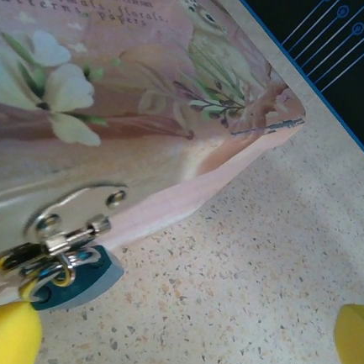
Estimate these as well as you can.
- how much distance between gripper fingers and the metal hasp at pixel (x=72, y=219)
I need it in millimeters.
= 46
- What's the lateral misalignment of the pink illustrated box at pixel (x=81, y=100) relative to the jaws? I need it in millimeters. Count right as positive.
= -22
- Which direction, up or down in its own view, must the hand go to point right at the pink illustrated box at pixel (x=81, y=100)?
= up
